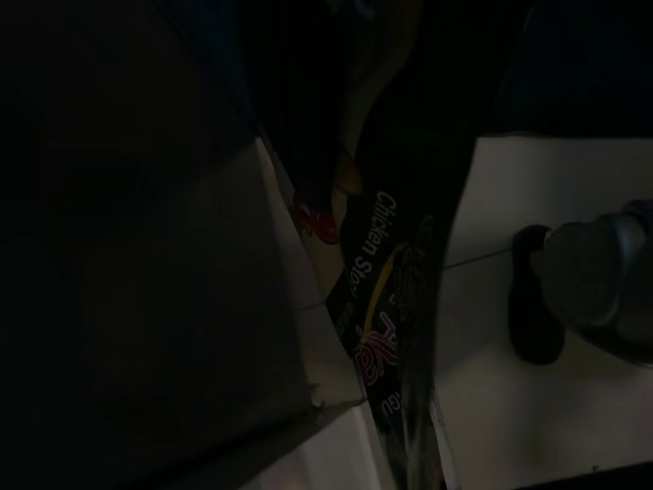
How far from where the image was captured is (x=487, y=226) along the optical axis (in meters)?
0.585

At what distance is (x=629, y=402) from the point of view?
555 mm

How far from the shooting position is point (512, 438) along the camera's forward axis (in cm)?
56.5

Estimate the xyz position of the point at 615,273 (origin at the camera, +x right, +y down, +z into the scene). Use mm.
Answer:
(187, 21, 267)

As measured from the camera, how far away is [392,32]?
3.16 inches

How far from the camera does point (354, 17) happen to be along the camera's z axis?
7.7 centimetres

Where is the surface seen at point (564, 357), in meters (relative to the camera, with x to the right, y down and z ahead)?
(0.325, 0.161, 0.563)

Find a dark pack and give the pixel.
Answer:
(375, 268)

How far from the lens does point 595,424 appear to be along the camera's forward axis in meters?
0.559

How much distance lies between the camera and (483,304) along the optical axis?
1.899 feet

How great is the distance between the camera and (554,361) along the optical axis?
55.7 centimetres
